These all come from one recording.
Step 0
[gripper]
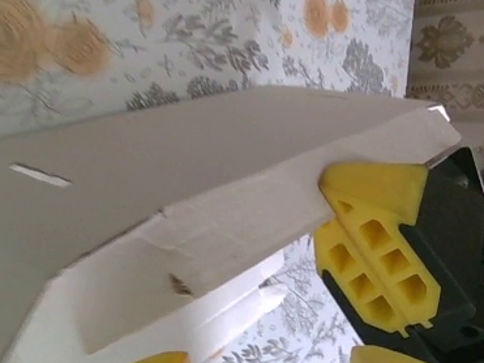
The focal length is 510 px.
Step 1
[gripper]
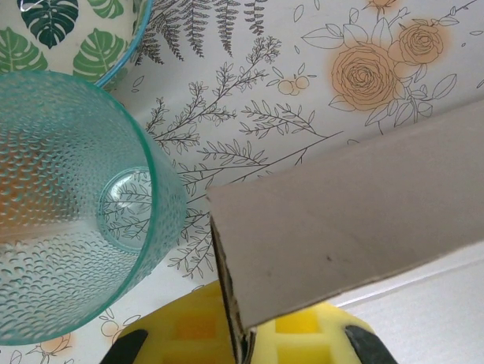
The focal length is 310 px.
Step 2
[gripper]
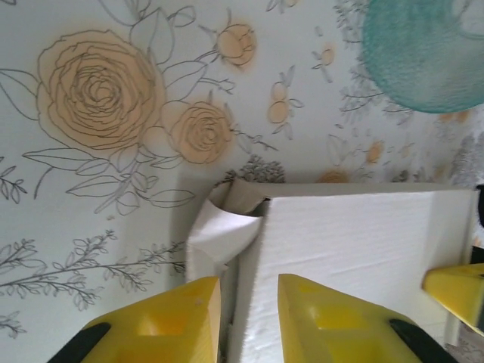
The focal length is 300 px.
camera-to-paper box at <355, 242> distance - 166 mm
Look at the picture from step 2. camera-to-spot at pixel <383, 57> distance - 177 mm
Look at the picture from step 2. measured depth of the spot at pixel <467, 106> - 145 mm
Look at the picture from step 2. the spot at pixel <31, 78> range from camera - 86 mm
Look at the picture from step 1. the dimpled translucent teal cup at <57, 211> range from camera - 150 mm
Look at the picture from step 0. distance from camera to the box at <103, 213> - 148 mm
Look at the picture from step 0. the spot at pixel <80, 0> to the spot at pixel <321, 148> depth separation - 69 mm
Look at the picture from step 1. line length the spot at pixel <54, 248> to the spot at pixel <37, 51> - 125 mm
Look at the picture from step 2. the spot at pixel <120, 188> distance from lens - 112 mm
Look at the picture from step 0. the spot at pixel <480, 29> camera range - 619 mm
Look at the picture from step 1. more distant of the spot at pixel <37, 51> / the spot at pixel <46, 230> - the spot at pixel <37, 51>
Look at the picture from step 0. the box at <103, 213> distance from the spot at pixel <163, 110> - 138 mm
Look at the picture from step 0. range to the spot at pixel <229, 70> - 364 mm
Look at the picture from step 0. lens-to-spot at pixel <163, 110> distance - 278 mm
